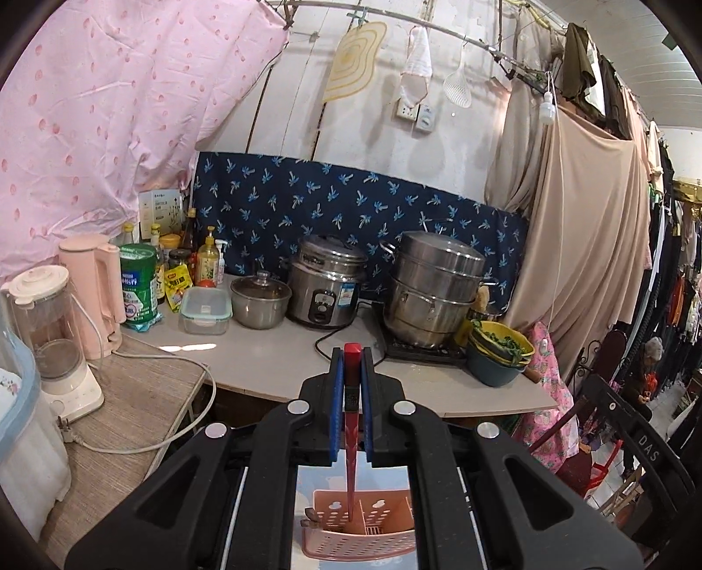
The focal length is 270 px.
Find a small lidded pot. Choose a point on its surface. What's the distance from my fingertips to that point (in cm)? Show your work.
Where the fingertips would meet: at (351, 354), depth ≈ 13.1 cm
Small lidded pot: at (260, 298), depth ≈ 72.3 cm
Forward = object depth - fingertip depth = 72.3 - 13.1 = 59.2 cm
Right of the fingertips ≈ -25.4 cm
Down from the fingertips ≈ 0.7 cm
Distance = sqrt(forward^2 + right^2 + down^2) = sqrt(59.2^2 + (-25.4)^2 + 0.7^2) = 64.4 cm
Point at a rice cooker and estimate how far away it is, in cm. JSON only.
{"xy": [326, 289], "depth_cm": 79.1}
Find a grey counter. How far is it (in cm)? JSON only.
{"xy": [280, 354], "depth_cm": 66.9}
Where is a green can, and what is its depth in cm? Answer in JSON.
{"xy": [138, 285], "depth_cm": 51.4}
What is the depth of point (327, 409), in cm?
8.0
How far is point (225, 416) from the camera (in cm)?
67.2
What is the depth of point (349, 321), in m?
0.91
